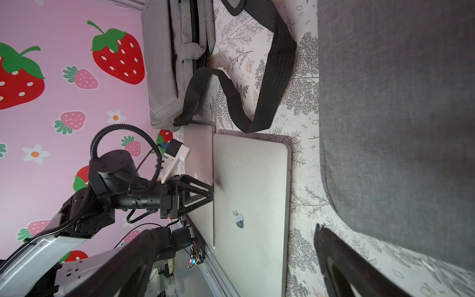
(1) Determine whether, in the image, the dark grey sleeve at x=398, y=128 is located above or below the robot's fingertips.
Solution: The dark grey sleeve at x=398, y=128 appears above the robot's fingertips in the image.
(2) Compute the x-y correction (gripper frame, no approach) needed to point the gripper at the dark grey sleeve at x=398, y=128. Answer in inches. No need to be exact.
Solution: The gripper should go 4 in right and 2 in up.
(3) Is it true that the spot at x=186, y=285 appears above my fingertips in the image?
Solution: No.
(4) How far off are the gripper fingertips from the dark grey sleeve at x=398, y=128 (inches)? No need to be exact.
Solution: Close to 5 in.
